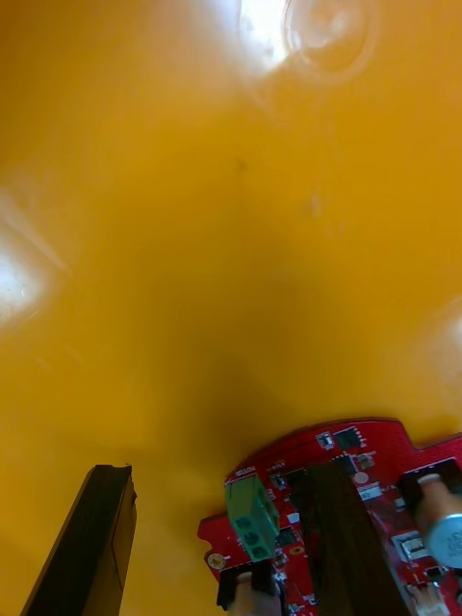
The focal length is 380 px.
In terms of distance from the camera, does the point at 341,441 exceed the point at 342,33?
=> Yes.
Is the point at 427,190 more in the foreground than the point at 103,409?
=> Yes.
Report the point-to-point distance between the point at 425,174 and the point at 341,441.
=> It's about 3 inches.
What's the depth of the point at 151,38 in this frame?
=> I'd estimate 3 inches.
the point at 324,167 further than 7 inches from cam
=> No.
